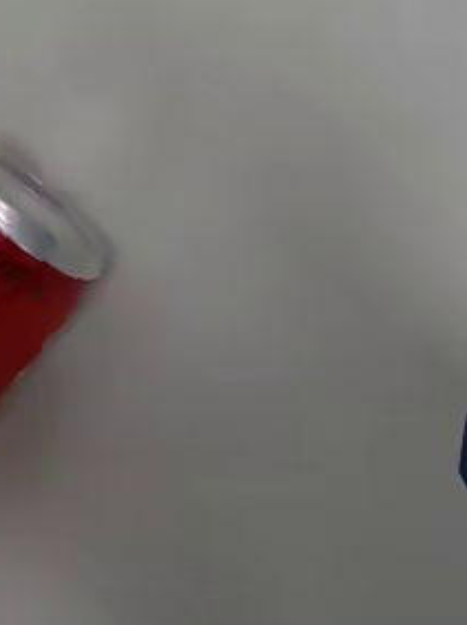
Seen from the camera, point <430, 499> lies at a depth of 0.21 m.
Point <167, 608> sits 0.22 m from the camera.
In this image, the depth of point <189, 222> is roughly 0.23 m.
